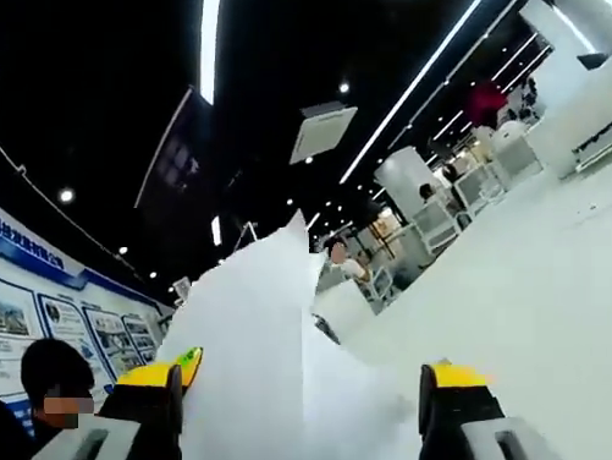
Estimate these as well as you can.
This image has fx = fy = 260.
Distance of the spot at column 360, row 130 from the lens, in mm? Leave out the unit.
4274
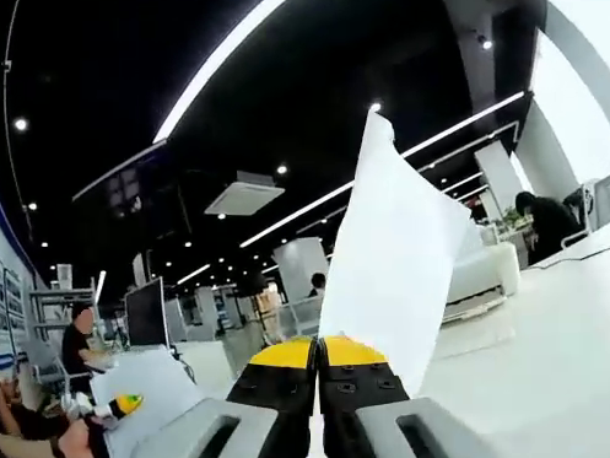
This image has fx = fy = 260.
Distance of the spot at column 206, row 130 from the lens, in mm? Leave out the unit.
2561
